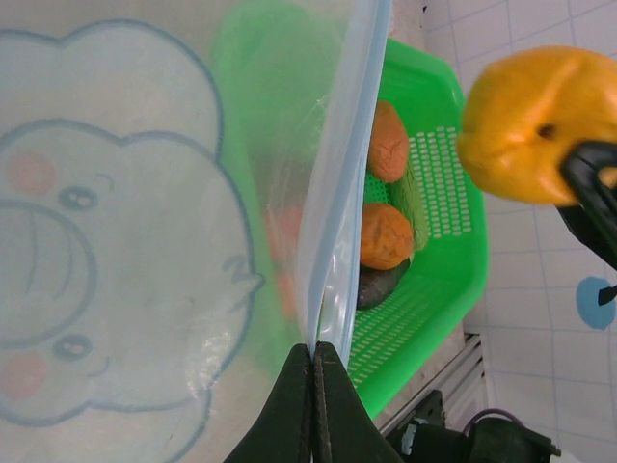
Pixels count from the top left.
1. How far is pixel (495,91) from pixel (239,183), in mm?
180
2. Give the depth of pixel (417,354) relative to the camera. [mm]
310
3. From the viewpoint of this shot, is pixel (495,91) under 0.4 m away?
Yes
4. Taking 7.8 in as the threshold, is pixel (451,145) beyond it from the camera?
Yes
